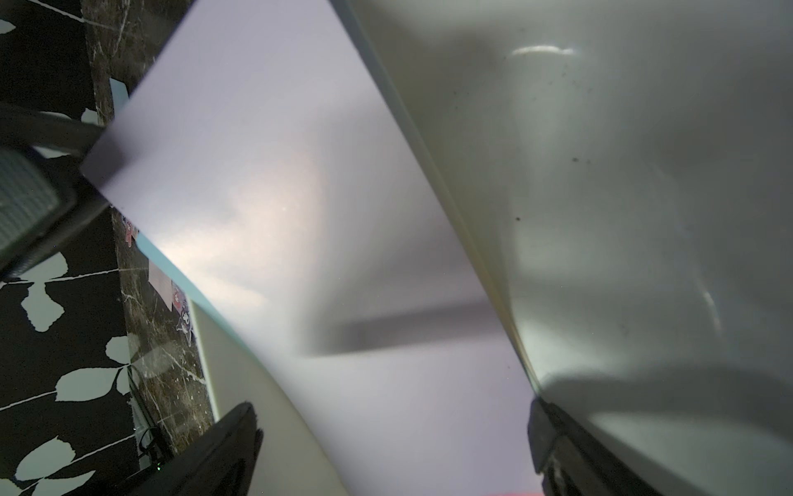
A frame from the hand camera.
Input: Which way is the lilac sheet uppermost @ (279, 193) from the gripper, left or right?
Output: From what I can see, left.
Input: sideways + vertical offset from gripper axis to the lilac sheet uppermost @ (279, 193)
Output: The gripper should go 3.6 cm to the left and 6.5 cm up.
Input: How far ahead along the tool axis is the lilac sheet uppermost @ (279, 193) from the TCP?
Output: About 2.2 cm along the axis.
